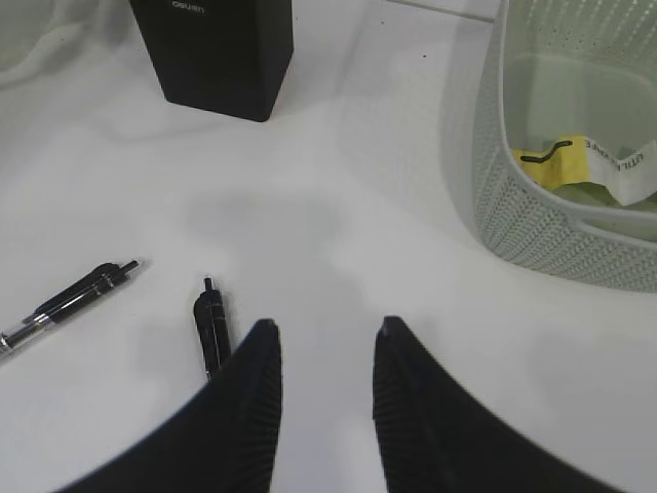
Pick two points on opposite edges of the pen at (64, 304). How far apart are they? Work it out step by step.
Real span ~ 1.4 cm
Endpoints: (58, 294), (71, 314)
Span in the image = sqrt((71 - 58)**2 + (314 - 294)**2) = 24 px
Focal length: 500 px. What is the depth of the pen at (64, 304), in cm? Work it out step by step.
Depth = focal length * real span / span in the image = 500 * 1.4 / 24 = 29.2 cm
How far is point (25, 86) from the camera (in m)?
0.354
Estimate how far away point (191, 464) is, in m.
0.064
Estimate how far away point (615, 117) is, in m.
0.347
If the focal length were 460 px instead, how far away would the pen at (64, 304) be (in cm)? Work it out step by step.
Depth = focal length * real span / span in the image = 460 * 1.4 / 24 = 26.8 cm
